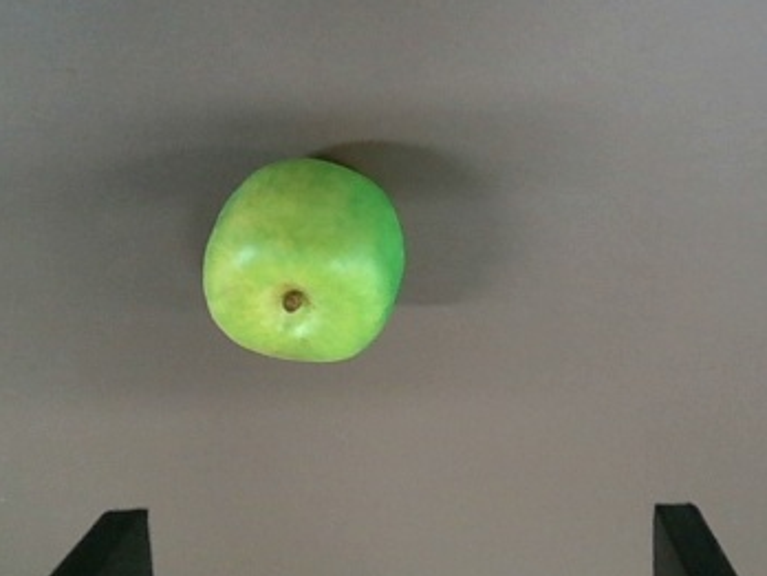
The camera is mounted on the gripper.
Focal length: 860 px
- State whether the apple appears left or right of the gripper.
= left
- How much further along its pointing direction must the tool tip go to reach the level of the apple (m)? A rough figure will do. Just the number.
= 0.15
